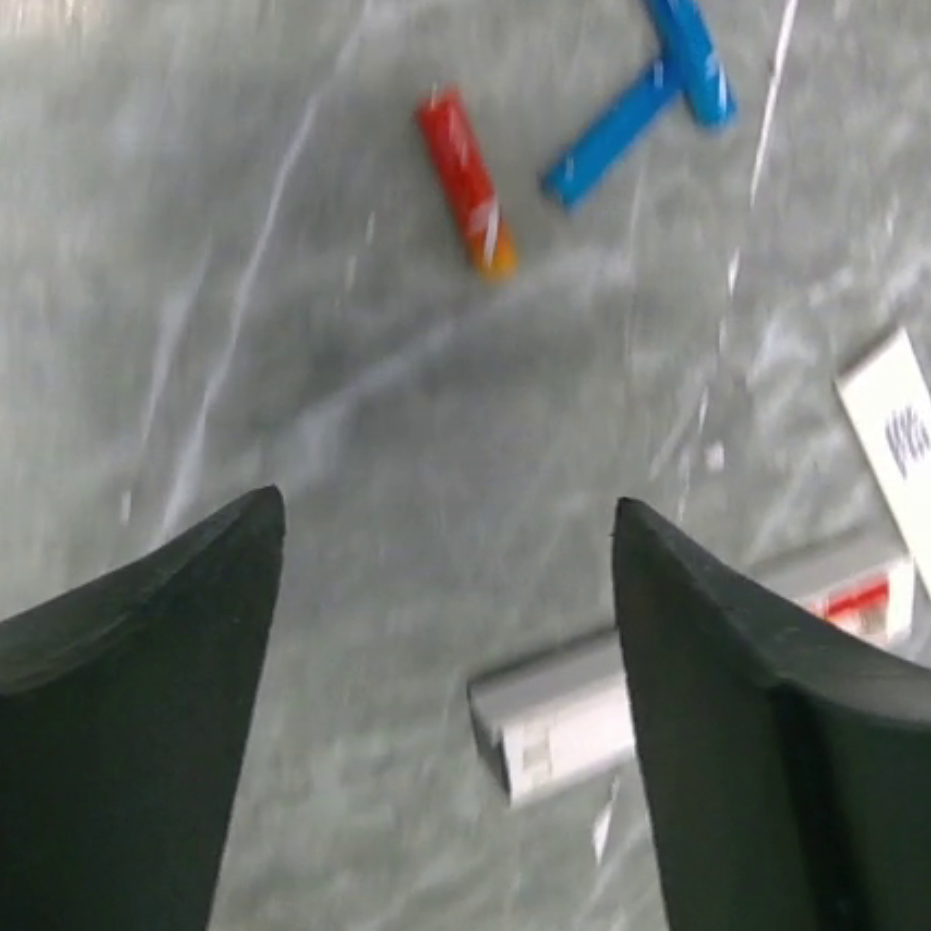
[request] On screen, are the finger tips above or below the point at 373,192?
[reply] below
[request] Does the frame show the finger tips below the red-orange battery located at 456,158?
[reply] yes
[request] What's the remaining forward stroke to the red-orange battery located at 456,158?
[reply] 8 centimeters
